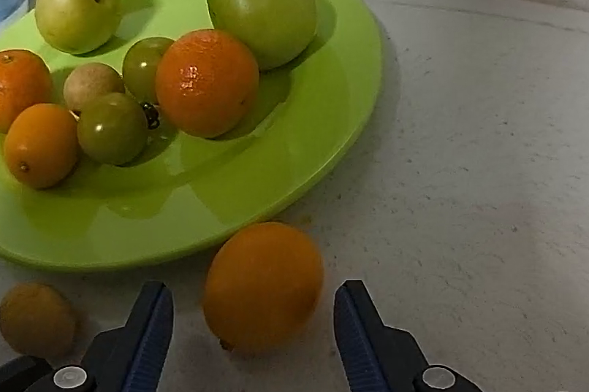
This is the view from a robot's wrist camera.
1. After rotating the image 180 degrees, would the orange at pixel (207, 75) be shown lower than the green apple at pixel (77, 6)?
no
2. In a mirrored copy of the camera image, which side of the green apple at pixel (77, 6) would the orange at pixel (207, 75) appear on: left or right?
left
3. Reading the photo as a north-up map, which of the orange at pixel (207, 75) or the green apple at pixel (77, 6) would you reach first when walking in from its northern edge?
the green apple
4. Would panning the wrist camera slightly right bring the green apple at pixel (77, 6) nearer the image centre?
no
